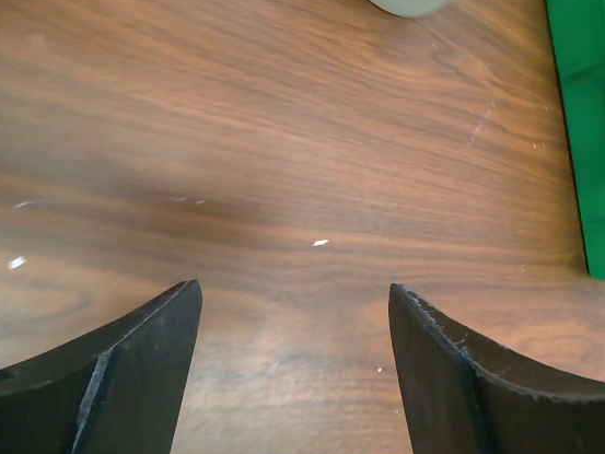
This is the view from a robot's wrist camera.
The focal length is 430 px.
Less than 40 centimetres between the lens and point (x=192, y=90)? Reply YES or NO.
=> YES.
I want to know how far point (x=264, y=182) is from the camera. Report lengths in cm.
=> 24.1 centimetres.
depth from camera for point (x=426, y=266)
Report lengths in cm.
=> 28.3 centimetres.
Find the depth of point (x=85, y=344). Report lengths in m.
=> 0.092 metres.
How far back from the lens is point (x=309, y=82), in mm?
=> 257 millimetres.
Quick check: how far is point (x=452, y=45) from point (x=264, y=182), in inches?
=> 7.1 inches.
